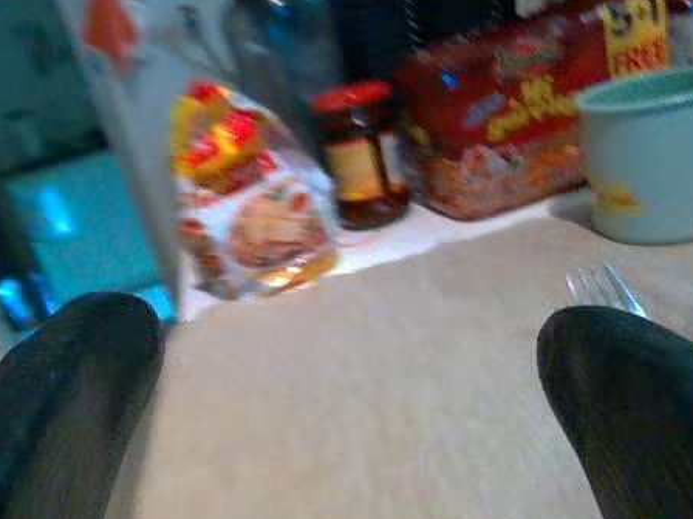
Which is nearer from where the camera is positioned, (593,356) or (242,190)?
(593,356)

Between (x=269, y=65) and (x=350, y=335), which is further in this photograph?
(x=269, y=65)

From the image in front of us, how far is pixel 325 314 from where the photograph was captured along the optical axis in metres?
0.39

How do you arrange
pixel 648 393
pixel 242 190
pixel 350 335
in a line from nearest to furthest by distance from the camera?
pixel 648 393, pixel 350 335, pixel 242 190

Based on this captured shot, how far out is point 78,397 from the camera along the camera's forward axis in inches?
2.76

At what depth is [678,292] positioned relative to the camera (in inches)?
12.29

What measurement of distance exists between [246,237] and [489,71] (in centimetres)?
20.3

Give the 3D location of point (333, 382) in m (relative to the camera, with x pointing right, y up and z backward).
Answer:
(-0.007, -0.061, -0.313)

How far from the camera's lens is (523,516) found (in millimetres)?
208

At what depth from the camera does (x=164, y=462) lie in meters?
0.28

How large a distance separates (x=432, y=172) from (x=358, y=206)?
0.216 ft

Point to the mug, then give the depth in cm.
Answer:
(667, 152), 34.5 cm

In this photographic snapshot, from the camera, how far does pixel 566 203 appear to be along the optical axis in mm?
455

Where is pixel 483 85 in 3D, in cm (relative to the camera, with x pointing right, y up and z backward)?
(9.4, 12.0, -44.6)

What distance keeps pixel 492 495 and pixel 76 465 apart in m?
0.18

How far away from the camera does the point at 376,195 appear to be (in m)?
0.51

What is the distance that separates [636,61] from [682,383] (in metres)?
0.45

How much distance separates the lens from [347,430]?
27.5 centimetres
